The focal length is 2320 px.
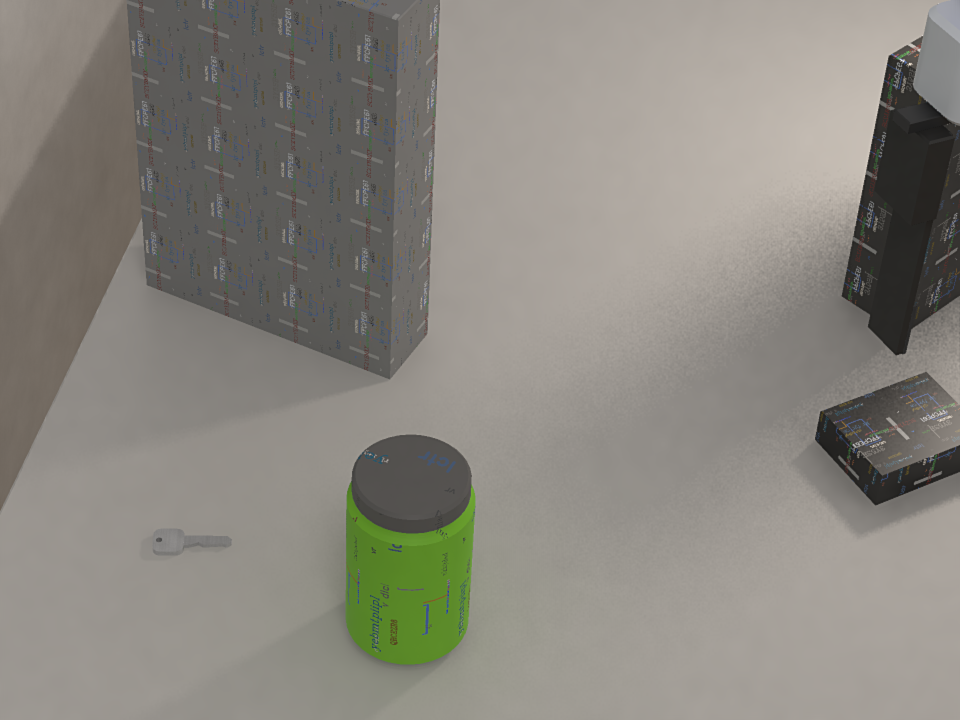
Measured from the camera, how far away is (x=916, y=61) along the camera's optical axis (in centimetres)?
150.8

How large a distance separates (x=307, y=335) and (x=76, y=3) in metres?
0.456

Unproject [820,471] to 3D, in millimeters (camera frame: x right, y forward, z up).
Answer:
(223, 1522, -73)

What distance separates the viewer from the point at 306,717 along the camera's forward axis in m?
1.353

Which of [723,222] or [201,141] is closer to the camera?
[201,141]

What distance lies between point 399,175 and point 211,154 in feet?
0.459

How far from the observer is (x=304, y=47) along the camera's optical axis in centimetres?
142.1

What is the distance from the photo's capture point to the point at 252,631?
1.400 meters

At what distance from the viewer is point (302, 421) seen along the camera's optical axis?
153.6 cm

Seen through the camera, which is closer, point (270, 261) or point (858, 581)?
point (858, 581)

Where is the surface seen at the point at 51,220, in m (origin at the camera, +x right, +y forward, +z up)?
(-0.352, 1.908, 0.115)

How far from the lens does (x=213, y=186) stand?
1.535 metres

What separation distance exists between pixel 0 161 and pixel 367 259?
0.393m

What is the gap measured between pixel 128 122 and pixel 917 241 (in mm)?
1171

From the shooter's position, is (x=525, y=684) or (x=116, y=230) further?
(x=116, y=230)

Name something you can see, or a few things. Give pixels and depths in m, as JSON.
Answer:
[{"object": "box", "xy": [894, 437], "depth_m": 1.509}]

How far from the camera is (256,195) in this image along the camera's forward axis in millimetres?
1521

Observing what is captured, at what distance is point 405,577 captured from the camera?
1327 millimetres
